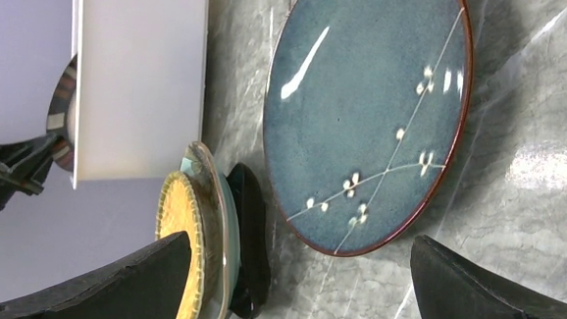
Guess how far the dark star-shaped plate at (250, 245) is from the lens.
37.6 cm.
Operator question: is the dark star-shaped plate to the gripper's left in this view? Write 1 for yes and 0 for no.
1
